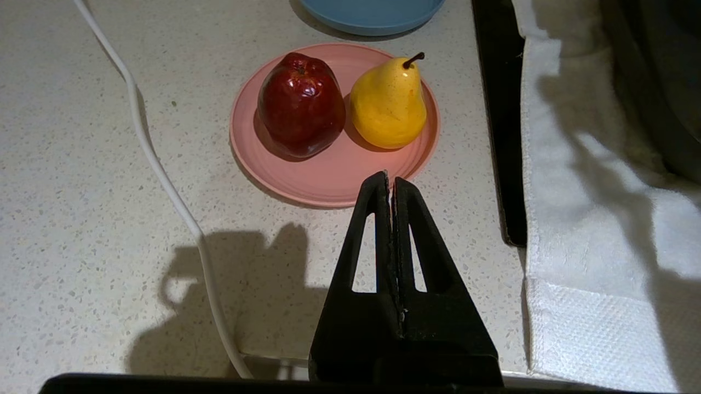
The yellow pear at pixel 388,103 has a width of 6.4 centimeters.
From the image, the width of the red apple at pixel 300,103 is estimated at 7.0 centimeters.
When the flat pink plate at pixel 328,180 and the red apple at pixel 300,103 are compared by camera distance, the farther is the flat pink plate.
